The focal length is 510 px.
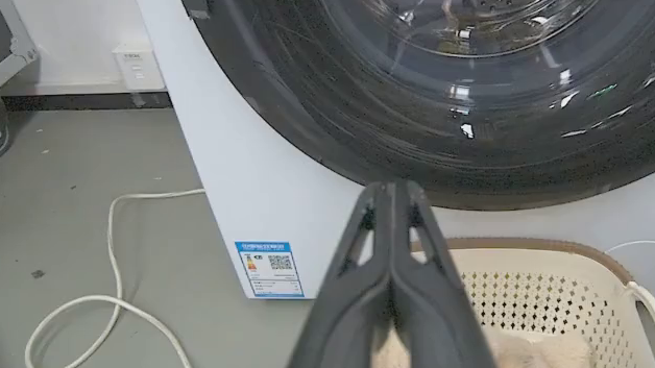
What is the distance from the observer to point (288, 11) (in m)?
0.424

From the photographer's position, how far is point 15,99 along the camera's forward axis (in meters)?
1.306

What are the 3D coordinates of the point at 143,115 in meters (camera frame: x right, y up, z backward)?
(-0.417, 0.157, -1.228)

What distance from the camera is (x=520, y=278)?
57.7 centimetres

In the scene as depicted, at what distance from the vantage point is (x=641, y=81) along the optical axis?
390mm

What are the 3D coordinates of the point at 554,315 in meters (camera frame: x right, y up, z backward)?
(0.270, -0.160, -0.583)

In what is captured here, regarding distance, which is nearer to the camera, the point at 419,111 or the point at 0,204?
the point at 419,111

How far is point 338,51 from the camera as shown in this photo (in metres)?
0.450

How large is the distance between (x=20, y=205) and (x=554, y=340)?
0.968 m

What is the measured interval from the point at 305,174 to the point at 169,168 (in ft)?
1.882

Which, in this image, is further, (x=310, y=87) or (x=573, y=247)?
(x=573, y=247)

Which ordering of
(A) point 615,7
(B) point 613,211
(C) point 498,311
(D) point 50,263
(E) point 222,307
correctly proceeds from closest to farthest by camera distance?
1. (A) point 615,7
2. (B) point 613,211
3. (C) point 498,311
4. (E) point 222,307
5. (D) point 50,263

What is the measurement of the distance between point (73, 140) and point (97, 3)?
30.2 centimetres

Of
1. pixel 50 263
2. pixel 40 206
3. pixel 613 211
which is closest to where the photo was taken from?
pixel 613 211

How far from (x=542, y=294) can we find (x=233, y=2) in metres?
0.460

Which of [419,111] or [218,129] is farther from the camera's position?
[218,129]

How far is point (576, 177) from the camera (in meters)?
0.442

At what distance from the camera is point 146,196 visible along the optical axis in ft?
3.247

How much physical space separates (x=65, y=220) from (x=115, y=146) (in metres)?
0.224

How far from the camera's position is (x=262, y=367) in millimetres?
667

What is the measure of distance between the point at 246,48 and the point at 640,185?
1.340ft

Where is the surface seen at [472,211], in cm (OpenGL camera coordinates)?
(14.4, -2.8, -49.6)

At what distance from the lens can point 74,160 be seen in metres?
1.134
